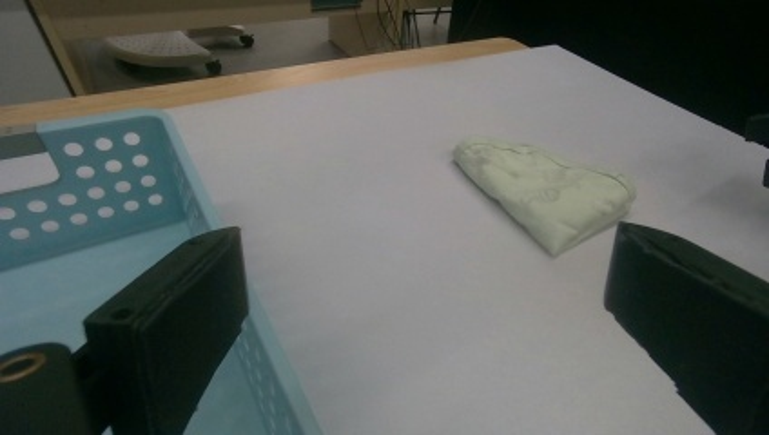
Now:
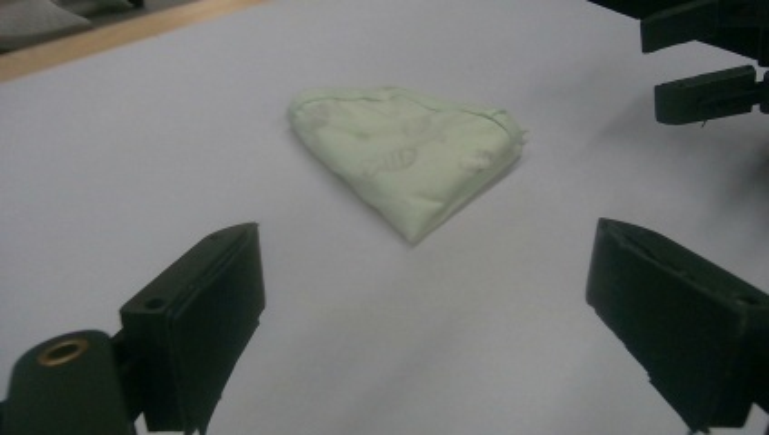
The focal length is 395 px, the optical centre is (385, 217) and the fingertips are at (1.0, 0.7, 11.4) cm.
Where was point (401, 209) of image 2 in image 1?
[549, 229]
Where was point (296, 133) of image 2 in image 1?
[459, 165]
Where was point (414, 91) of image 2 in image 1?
[547, 151]
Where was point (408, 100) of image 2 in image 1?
[543, 156]
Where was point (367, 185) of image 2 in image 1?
[521, 209]
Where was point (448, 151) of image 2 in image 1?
[583, 195]
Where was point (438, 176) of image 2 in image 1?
[576, 211]
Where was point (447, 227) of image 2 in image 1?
[578, 249]
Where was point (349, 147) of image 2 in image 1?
[506, 181]
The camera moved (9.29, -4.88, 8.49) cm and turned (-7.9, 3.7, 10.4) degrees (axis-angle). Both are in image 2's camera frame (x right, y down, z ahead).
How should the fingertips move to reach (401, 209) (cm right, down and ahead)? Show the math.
Same point in image 1: (549, 229)
Lens distortion: small
With the camera's turn undone = (549, 229) rotated by (7.9, -3.7, -10.4) degrees = (516, 148)
Disparity in x = 516 - 401 = 115 px
Pixels from centre = 516 - 385 = 131 px
Depth = (focal length * move right - pixels from centre * move ahead) / disparity = (395 * 9.29 - 131 * 8.49) / 115 = (3669.55 - 1112.19) / 115 = 2557.36 / 115 = 22.2 cm
Right of the camera = (x - centre x) * depth / focal length = (401 - 385) * 22.2 / 395 = 0.9 cm
Down from the camera = (y - centre y) * depth / focal length = (209 - 217) * 22.2 / 395 = -0.4 cm
Offset = (right, down, depth) - fingertips = (0.9, -0.4, 22.2) - (1.0, 0.7, 11.4) = (-0.1, -1.1, 10.8) cm
Between the fingers? no
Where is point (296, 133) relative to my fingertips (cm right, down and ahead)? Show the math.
Same point in image 1: (459, 165)
Lens distortion: small
With the camera's turn undone = (459, 165) rotated by (7.9, -3.7, -10.4) degrees = (419, 99)
Disparity in x = 419 - 296 = 123 px
Pixels from centre = 419 - 385 = 34 px
Depth = (focal length * move right - pixels from centre * move ahead) / disparity = (395 * 9.29 - 34 * 8.49) / 123 = (3669.55 - 288.66) / 123 = 3380.89 / 123 = 27.5 cm
Right of the camera = (x - centre x) * depth / focal length = (296 - 385) * 27.5 / 395 = -6.2 cm
Down from the camera = (y - centre y) * depth / focal length = (133 - 217) * 27.5 / 395 = -5.8 cm
Offset = (right, down, depth) - fingertips = (-6.2, -5.8, 27.5) - (1.0, 0.7, 11.4) = (-7.2, -6.5, 16.1) cm
Between the fingers? no
